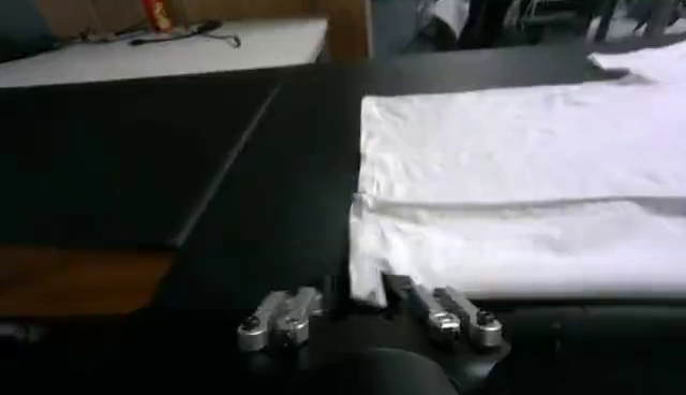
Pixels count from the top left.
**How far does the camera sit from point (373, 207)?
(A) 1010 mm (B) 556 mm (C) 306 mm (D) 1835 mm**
C

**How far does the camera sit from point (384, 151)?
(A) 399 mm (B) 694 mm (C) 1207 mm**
A

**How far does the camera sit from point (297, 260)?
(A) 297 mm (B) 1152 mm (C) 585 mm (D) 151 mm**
A

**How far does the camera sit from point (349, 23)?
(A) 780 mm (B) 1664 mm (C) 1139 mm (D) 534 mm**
C

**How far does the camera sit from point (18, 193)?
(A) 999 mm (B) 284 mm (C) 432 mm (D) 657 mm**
C

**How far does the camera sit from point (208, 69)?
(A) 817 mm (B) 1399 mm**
A

